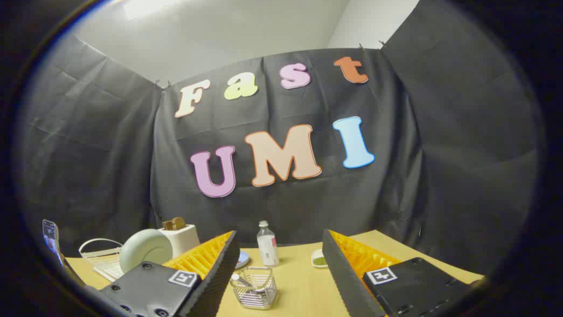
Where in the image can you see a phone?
(51, 239)

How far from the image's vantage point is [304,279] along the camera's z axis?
376 millimetres

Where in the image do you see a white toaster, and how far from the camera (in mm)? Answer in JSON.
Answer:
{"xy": [181, 234], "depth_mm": 514}

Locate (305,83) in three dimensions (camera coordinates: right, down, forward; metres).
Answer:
(0.141, -0.506, 0.950)

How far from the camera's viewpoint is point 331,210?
2.523ft

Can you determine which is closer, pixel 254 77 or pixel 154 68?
pixel 254 77

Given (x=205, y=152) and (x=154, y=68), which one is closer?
(x=205, y=152)

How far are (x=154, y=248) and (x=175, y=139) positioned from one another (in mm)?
951

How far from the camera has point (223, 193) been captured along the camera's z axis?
888mm

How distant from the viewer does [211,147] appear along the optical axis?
95.3 cm

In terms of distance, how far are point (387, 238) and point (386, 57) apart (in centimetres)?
126.3

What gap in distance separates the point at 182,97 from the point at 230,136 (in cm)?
61.3

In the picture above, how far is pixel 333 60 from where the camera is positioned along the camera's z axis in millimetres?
965

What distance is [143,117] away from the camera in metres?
0.94

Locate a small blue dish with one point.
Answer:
[242, 259]

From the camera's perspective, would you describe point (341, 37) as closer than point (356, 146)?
No

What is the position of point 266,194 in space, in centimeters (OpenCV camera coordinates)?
(-7.2, 20.5, 85.2)

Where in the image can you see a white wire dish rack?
[99, 256]

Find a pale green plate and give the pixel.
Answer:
(145, 249)

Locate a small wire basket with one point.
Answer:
[255,287]

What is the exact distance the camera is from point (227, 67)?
1101 mm

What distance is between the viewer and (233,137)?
944mm

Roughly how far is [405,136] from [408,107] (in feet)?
0.67
